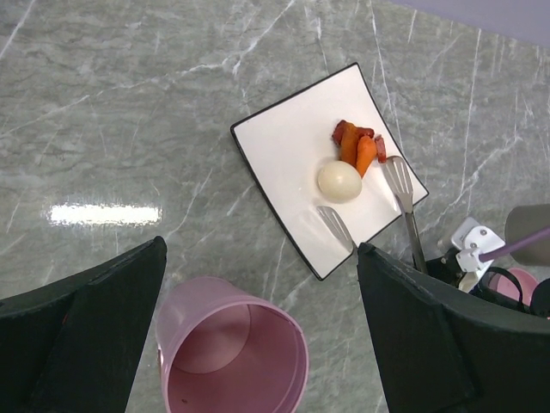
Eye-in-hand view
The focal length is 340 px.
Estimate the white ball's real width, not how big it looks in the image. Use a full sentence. The white ball is approximately 2.0 in in width.
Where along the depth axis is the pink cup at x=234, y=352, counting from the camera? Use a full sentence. In this image, the depth of the pink cup at x=234, y=352 is roughly 15.0 in.
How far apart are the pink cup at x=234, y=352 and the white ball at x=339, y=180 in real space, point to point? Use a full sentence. The real-world distance between the pink cup at x=234, y=352 and the white ball at x=339, y=180 is approximately 9.3 in.
